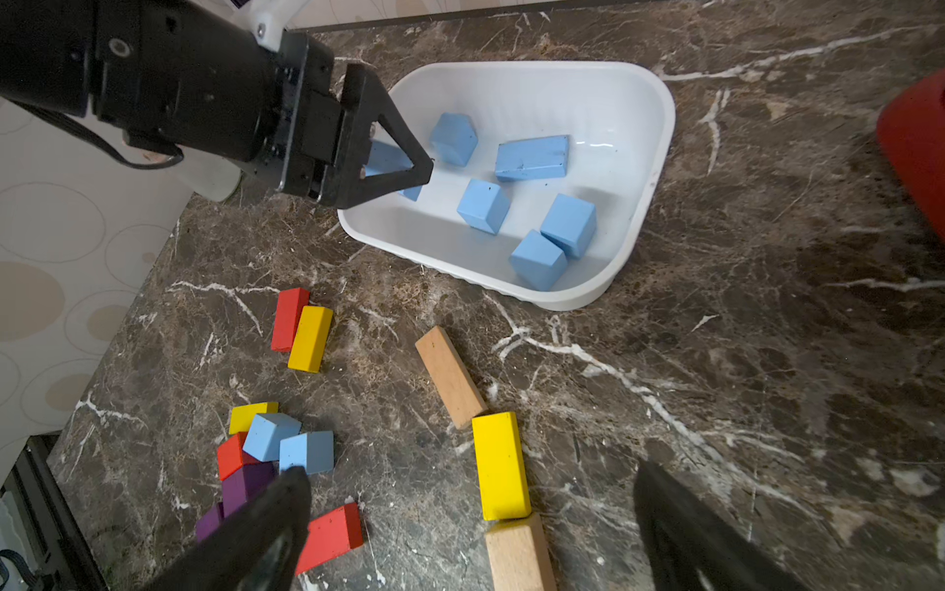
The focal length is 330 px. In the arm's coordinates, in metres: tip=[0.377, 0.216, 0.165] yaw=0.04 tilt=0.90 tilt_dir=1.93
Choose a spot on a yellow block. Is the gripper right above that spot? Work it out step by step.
Yellow block: pixel (503, 487)
Where the gripper would land: (554, 454)
Gap right in the picture ≈ -0.033 m
Gap up in the picture ≈ -0.018 m
Picture right, in the arm's axes = (cos(yaw), sin(yaw)) = (cos(0.04), sin(0.04)) = (0.999, 0.040)
Picture up, in the arm's axes = (-sin(yaw), cos(yaw)) = (-0.040, 0.999)
Move = gap right * picture right + gap up * picture up = -0.033 * (0.999, 0.040) + (-0.018) * (-0.040, 0.999) = (-0.032, -0.019) m
Goal = tip + move = (0.377, 0.216) + (-0.032, -0.019) = (0.345, 0.197) m
Distance to move = sqrt((-0.032)^2 + (-0.019)^2) = 0.037 m
Lined up (within 0.02 m)? 0.037 >= 0.02, so no
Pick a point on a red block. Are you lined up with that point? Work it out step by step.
Red block: pixel (336, 538)
Where the gripper would land: (554, 454)
Gap right in the picture ≈ -0.168 m
Gap up in the picture ≈ -0.057 m
Picture right, in the arm's axes = (cos(yaw), sin(yaw)) = (cos(0.04), sin(0.04)) = (0.999, 0.040)
Picture up, in the arm's axes = (-sin(yaw), cos(yaw)) = (-0.040, 0.999)
Move = gap right * picture right + gap up * picture up = -0.168 * (0.999, 0.040) + (-0.057) * (-0.040, 0.999) = (-0.166, -0.064) m
Goal = tip + move = (0.377, 0.216) + (-0.166, -0.064) = (0.211, 0.152) m
Distance to move = sqrt((-0.166)^2 + (-0.064)^2) = 0.178 m
Lined up (within 0.02 m)? 0.178 >= 0.02, so no
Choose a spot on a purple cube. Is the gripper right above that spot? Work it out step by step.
Purple cube: pixel (251, 478)
Where the gripper would land: (554, 454)
Gap right in the picture ≈ -0.261 m
Gap up in the picture ≈ -0.023 m
Picture right, in the arm's axes = (cos(yaw), sin(yaw)) = (cos(0.04), sin(0.04)) = (0.999, 0.040)
Picture up, in the arm's axes = (-sin(yaw), cos(yaw)) = (-0.040, 0.999)
Move = gap right * picture right + gap up * picture up = -0.261 * (0.999, 0.040) + (-0.023) * (-0.040, 0.999) = (-0.260, -0.033) m
Goal = tip + move = (0.377, 0.216) + (-0.260, -0.033) = (0.117, 0.183) m
Distance to move = sqrt((-0.260)^2 + (-0.033)^2) = 0.262 m
Lined up (within 0.02 m)? 0.262 >= 0.02, so no
